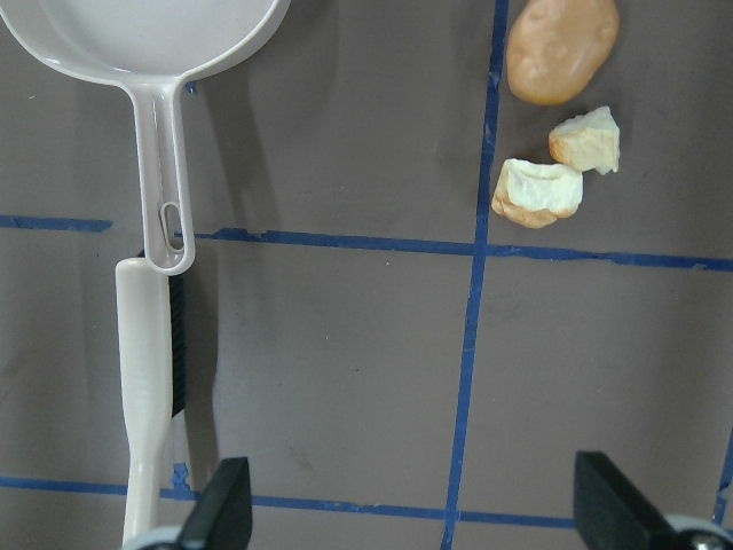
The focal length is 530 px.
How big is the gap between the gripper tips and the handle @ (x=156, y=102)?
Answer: 11.4 in.
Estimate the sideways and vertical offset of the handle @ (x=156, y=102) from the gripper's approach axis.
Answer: Left: 5.9 in and up: 5.9 in.
